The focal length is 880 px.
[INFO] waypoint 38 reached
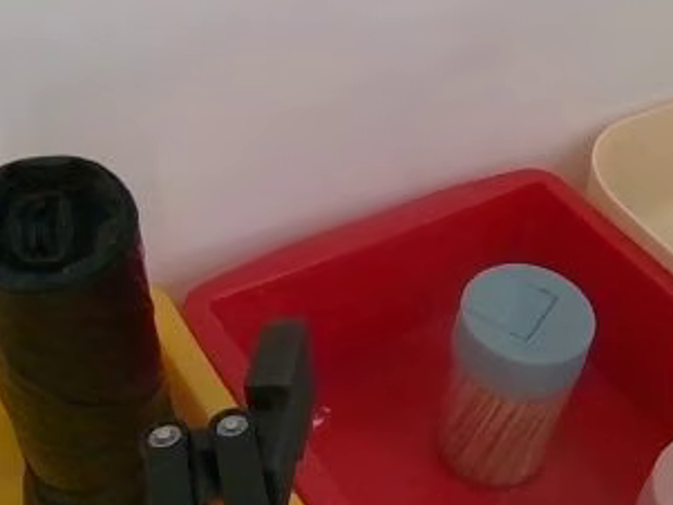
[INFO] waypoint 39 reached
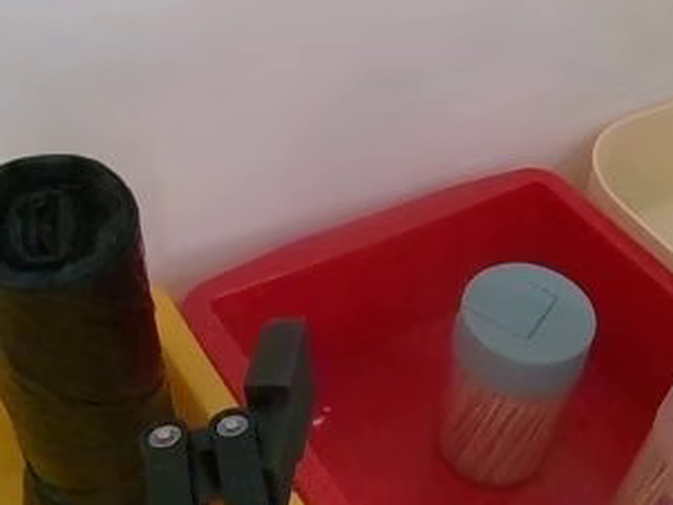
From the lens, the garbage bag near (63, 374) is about 0.222 m away.
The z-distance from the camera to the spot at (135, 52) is 0.280 m.
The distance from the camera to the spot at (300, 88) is 0.323 m.
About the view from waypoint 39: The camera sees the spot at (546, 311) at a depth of 0.317 m.
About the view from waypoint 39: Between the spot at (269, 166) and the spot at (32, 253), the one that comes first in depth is the spot at (32, 253).
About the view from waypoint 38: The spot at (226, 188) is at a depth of 0.331 m.
